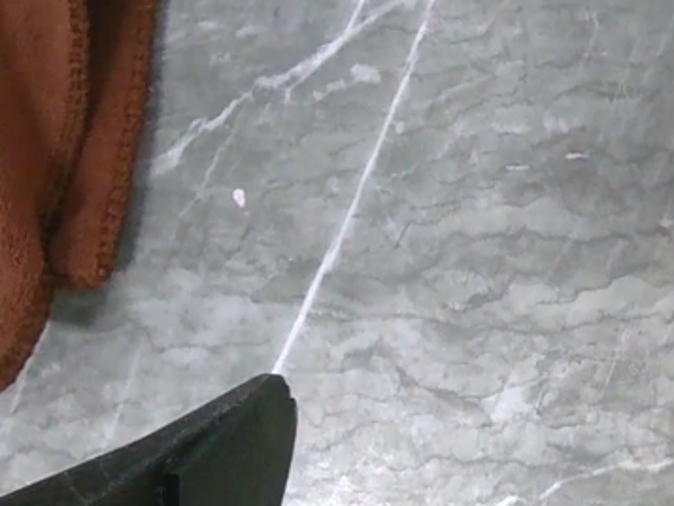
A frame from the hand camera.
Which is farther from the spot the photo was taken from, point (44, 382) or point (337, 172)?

point (44, 382)

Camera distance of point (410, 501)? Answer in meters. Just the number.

0.251

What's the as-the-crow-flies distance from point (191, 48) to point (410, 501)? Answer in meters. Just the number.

0.153

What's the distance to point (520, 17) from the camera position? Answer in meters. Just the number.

0.231

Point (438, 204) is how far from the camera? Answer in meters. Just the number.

0.242

